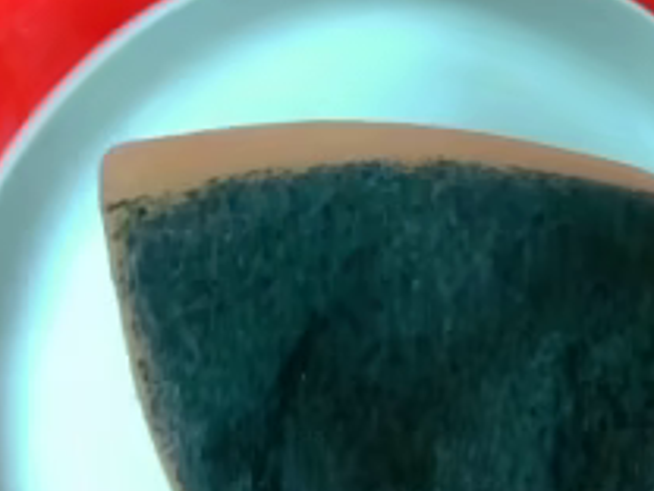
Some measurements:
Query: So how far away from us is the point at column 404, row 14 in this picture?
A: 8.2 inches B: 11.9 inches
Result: A
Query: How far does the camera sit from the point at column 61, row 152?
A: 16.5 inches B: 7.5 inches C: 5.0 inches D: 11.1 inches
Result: B
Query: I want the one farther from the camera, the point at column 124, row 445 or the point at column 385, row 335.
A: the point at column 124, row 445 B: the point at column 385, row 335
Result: A
